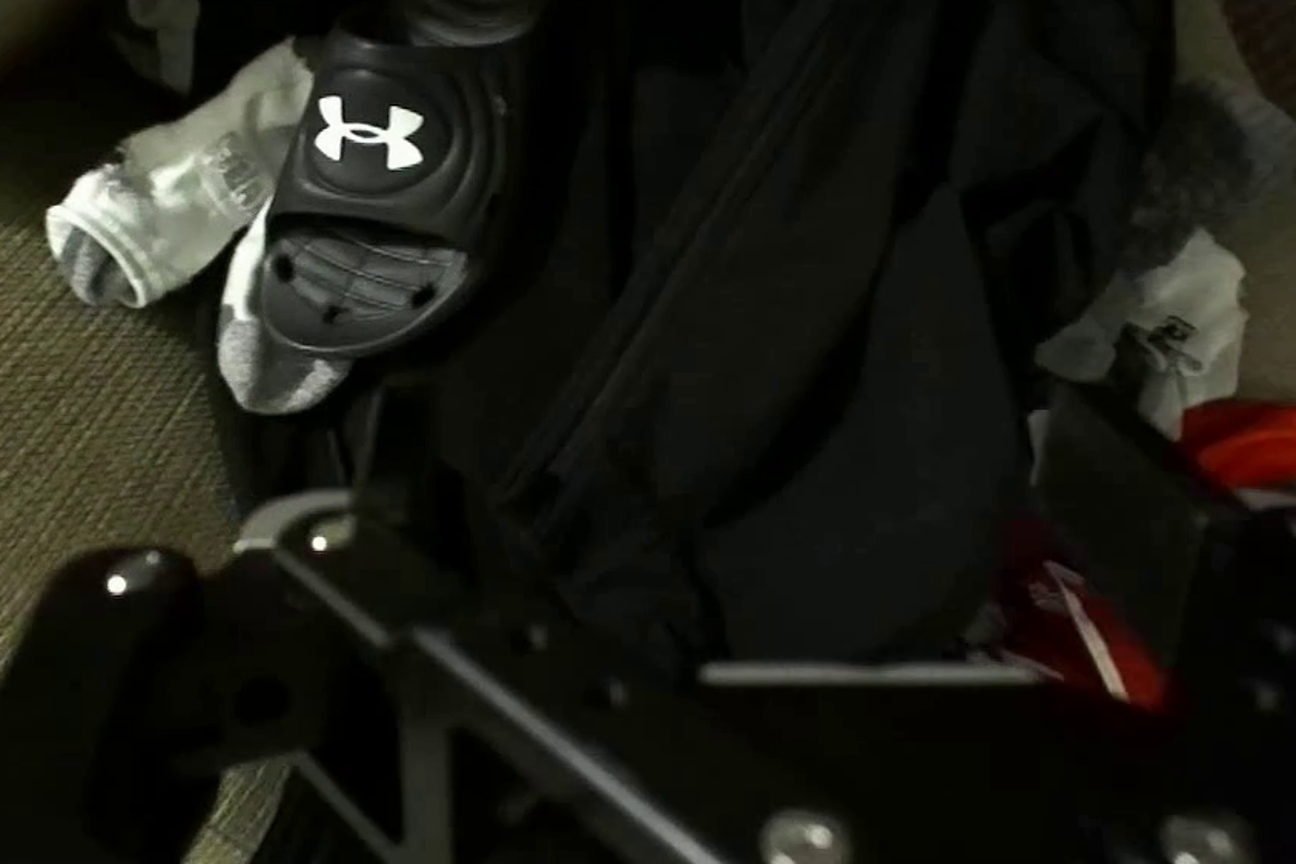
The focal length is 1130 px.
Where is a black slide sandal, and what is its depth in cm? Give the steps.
Location: (404, 168)
Opposite edges: (323, 46), (524, 106)
Apparent size = √((524 − 323)² + (106 − 46)²) = 210 px
Physical size ≈ 9.2 cm
Distance from the camera = focal length × physical size ÷ apparent size = 1130 × 9.2 ÷ 210 = 49.5 cm
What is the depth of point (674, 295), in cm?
51.5
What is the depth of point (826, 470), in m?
0.529
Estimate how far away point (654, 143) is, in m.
0.542
